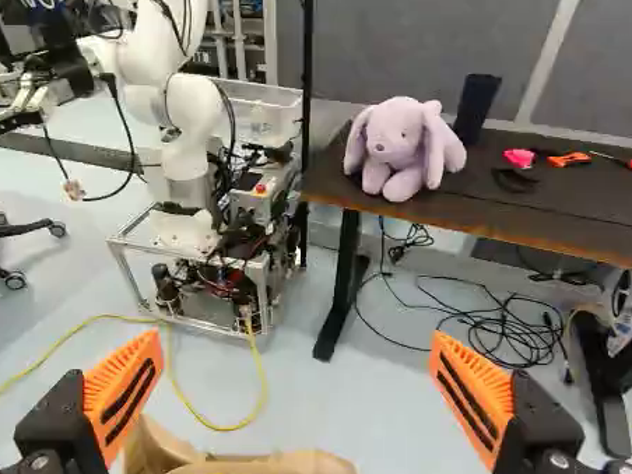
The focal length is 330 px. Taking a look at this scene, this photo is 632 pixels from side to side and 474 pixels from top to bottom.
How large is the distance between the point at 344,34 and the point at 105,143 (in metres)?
2.273

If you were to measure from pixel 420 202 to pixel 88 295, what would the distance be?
1.334m

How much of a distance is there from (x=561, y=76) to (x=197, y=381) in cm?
142.4

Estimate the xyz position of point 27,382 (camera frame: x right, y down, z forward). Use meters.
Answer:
(-0.945, 0.473, 0.991)

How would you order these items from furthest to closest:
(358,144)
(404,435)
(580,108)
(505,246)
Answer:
1. (505,246)
2. (580,108)
3. (404,435)
4. (358,144)

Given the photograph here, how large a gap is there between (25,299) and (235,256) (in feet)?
3.409

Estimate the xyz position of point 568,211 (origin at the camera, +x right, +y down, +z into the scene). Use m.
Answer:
(0.522, -0.050, 0.725)

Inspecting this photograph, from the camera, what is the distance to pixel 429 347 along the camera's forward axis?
47.11 inches

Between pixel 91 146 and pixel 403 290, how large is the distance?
8.463ft

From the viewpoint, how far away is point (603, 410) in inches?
38.71

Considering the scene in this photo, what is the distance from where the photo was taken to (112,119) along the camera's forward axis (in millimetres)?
3065

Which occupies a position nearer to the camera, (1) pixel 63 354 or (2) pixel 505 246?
(1) pixel 63 354

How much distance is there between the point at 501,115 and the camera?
44.59 inches

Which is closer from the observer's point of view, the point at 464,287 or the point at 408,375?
the point at 408,375

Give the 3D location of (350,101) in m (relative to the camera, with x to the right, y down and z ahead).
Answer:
(0.123, -0.493, 1.288)

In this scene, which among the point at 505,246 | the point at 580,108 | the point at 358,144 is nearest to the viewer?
the point at 358,144

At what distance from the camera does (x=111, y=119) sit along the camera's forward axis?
10.064ft

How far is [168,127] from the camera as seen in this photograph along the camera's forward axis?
2.645 feet

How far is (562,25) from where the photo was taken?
0.953 m

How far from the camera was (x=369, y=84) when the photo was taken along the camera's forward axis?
123.8cm

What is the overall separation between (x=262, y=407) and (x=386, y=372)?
428 millimetres

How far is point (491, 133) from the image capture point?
1.075 meters
